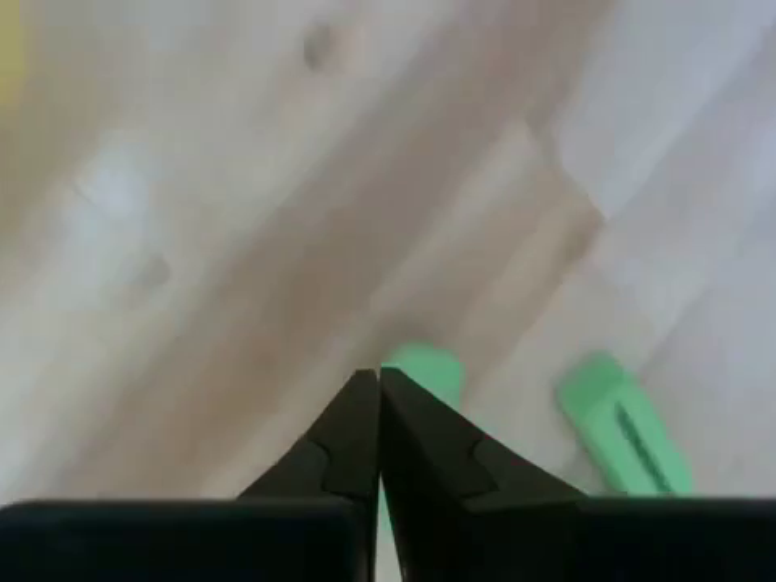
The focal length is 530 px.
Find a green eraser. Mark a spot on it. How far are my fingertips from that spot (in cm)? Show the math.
Where the fingertips would meet: pixel (382, 388), depth ≈ 11.0 cm
Green eraser: pixel (605, 403), depth ≈ 16.4 cm
Ahead = object depth - fingertip depth = 16.4 - 11.0 = 5.4 cm
Right of the fingertips ≈ 7.6 cm
Down from the fingertips ≈ 1.5 cm
Total distance = √(ahead² + right² + down²) = √(5.4² + 7.6² + 1.5²) = 9.4 cm
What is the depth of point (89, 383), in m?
0.138
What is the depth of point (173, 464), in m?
0.145
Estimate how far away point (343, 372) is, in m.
0.153
